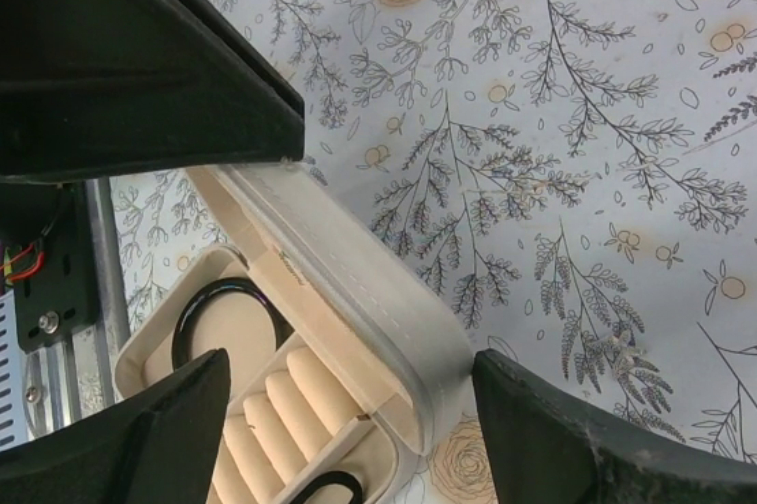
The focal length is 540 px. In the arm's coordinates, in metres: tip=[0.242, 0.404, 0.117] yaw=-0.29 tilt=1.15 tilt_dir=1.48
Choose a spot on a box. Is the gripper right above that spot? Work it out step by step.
Box: pixel (366, 384)
Spot straight below the gripper: (451, 385)
Gap right in the image ≈ -0.031 m
Gap up in the image ≈ 0.000 m
Image right, in the arm's axes = (cos(yaw), sin(yaw)) = (cos(-0.29), sin(-0.29)) = (0.958, -0.286)
Image up, in the arm's axes = (-sin(yaw), cos(yaw)) = (0.286, 0.958)
Move = gap right × image right + gap up × image up = -0.031 × (0.958, -0.286) + 0.000 × (0.286, 0.958) = (-0.030, 0.009) m
Goal = tip + move = (0.242, 0.404) + (-0.030, 0.009) = (0.212, 0.413) m
Length of the move = √((-0.030)² + 0.009²) = 0.031 m
Lined up (within 0.02 m)? 0.031 ≥ 0.02, so no
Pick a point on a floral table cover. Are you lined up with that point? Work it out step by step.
Floral table cover: pixel (558, 131)
Spot straight below the gripper: (451, 385)
Gap right in the image ≈ 0.056 m
Gap up in the image ≈ 0.114 m
Image right, in the arm's axes = (cos(yaw), sin(yaw)) = (cos(-0.29), sin(-0.29)) = (0.958, -0.286)
Image up, in the arm's axes = (-sin(yaw), cos(yaw)) = (0.286, 0.958)
Move = gap right × image right + gap up × image up = 0.056 × (0.958, -0.286) + 0.114 × (0.286, 0.958) = (0.086, 0.093) m
Goal = tip + move = (0.242, 0.404) + (0.086, 0.093) = (0.328, 0.497) m
Length of the move = √(0.086² + 0.093²) = 0.127 m
Lined up (within 0.02 m)? 0.127 ≥ 0.02, so no
